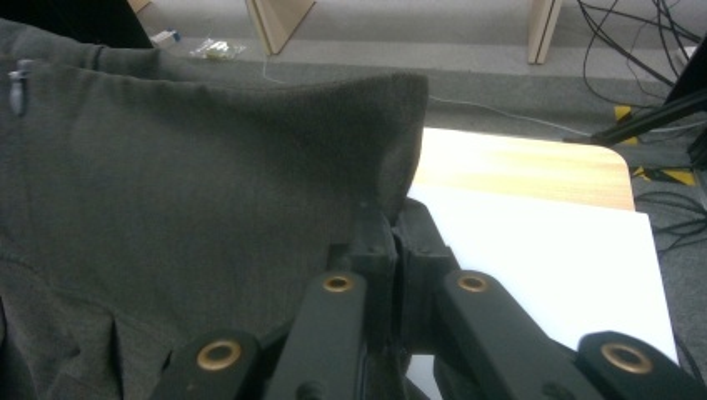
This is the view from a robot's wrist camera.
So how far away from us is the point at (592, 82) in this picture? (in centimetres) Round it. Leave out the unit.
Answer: 139
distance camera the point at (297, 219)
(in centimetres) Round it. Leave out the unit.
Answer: 16
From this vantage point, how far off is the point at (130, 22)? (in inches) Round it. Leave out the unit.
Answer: 49
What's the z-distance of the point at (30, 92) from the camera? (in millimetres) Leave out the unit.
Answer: 185
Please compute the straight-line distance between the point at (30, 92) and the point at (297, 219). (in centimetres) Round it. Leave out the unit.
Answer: 16
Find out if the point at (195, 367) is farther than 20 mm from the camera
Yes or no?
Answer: Yes.
